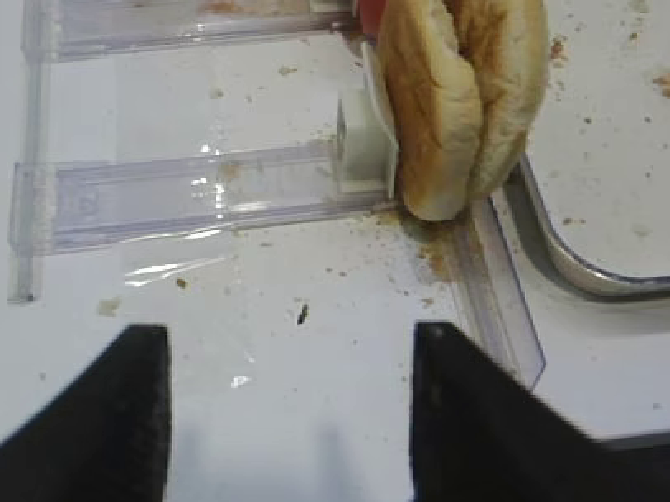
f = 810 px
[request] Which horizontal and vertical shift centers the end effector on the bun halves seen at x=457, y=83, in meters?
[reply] 0.055 m to the right, 0.008 m up
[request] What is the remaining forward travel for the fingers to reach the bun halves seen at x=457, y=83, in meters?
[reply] approximately 0.149 m
